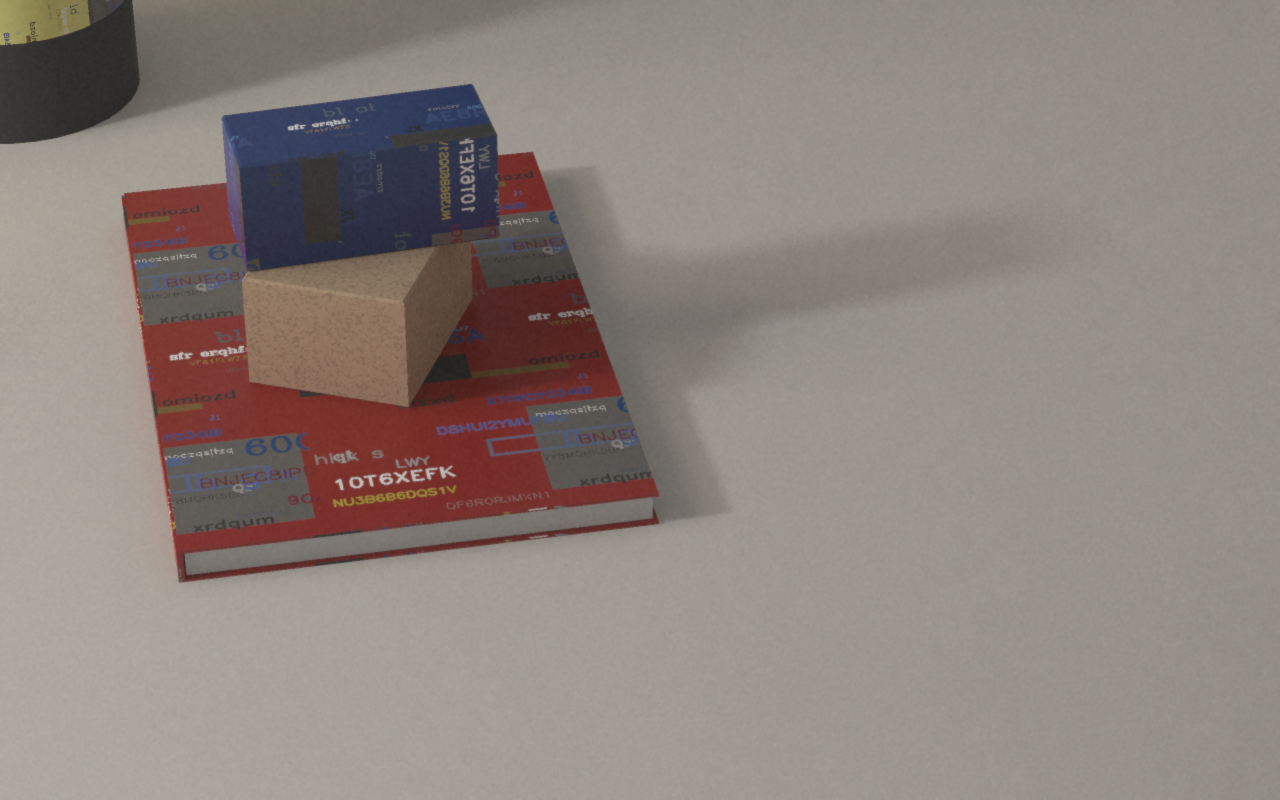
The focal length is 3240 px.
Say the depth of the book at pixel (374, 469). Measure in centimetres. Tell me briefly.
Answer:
Maybe 98.0 cm.
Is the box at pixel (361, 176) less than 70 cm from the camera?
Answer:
No.
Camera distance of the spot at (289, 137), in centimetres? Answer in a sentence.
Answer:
Its depth is about 99.2 cm.
